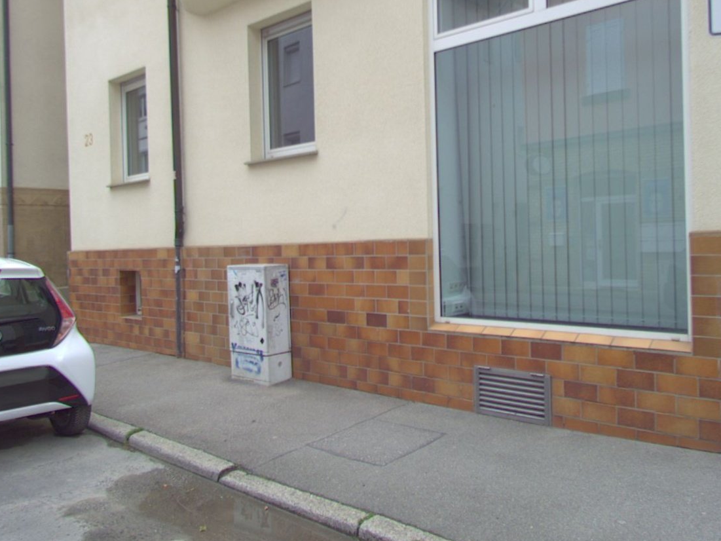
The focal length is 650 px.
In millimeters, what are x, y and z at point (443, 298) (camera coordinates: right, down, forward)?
(676, 219, 5414)

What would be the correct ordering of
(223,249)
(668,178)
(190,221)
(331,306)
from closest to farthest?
1. (668,178)
2. (331,306)
3. (223,249)
4. (190,221)

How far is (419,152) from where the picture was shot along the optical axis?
17.7ft

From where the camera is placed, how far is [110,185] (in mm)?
8947

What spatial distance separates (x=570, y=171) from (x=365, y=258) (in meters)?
1.87

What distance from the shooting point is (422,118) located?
5.38 m

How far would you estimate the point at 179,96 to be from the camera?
769 centimetres

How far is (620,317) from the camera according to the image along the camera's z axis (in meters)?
4.72

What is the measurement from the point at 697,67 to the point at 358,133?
9.03ft

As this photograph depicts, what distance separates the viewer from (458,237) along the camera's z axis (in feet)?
18.6

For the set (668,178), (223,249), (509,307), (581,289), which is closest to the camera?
(668,178)

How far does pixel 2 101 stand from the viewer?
11.8m

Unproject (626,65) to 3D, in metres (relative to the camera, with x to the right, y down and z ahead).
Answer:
(1.89, -1.42, 4.66)

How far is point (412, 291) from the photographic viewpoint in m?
5.48

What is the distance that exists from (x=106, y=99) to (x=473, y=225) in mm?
5895

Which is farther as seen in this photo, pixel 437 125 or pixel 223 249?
pixel 223 249

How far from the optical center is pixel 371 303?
5.81 metres

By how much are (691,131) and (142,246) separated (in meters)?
6.45

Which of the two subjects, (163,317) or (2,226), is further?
(2,226)

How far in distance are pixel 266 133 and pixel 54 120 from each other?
7.56 metres

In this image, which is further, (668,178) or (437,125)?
(437,125)

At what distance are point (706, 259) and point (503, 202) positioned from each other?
5.79ft

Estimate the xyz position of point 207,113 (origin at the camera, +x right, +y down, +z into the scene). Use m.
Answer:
(-1.77, -1.75, 7.40)
